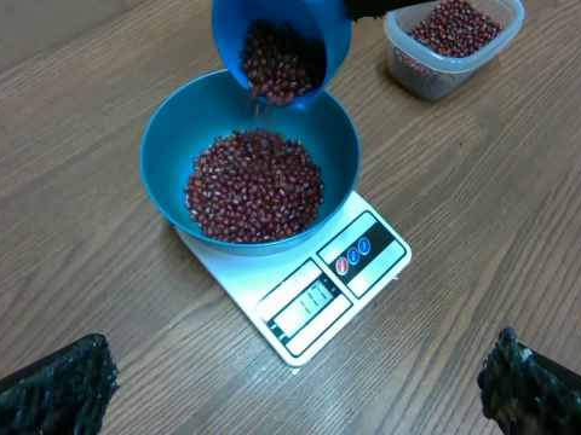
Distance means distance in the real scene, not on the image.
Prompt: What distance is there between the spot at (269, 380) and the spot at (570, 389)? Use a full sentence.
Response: In the real scene, the spot at (269, 380) and the spot at (570, 389) are separated by 282 mm, point to point.

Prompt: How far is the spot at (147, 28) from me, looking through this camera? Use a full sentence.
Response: The spot at (147, 28) lies at roughly 511 mm from the camera.

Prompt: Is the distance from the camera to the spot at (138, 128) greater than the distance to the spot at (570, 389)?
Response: yes

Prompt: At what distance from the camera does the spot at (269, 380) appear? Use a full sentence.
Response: In this image, the depth of the spot at (269, 380) is roughly 322 mm.

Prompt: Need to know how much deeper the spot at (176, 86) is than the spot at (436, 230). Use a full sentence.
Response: Compared with the spot at (436, 230), the spot at (176, 86) is farther from the lens by 79 mm.

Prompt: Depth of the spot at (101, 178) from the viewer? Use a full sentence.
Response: In this image, the depth of the spot at (101, 178) is roughly 407 mm.

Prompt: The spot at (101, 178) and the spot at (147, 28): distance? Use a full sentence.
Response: Measured point to point, the spot at (101, 178) and the spot at (147, 28) are 229 mm apart.

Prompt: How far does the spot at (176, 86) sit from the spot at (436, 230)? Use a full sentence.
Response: A string stretched from the spot at (436, 230) to the spot at (176, 86) would measure 334 mm.

